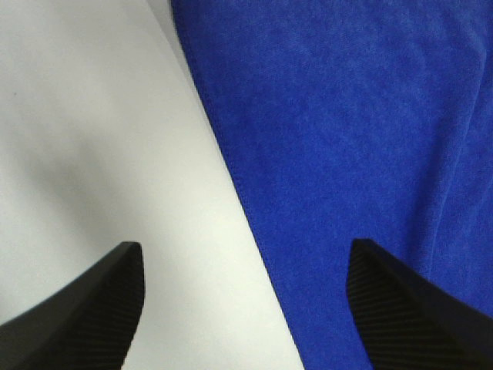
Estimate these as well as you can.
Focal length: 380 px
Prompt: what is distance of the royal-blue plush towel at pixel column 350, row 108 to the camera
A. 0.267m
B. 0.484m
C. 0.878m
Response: A. 0.267m

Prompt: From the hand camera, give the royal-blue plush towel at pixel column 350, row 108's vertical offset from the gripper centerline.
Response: 0.017m up

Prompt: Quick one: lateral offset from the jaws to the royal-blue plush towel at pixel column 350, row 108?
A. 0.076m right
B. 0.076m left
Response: A. 0.076m right

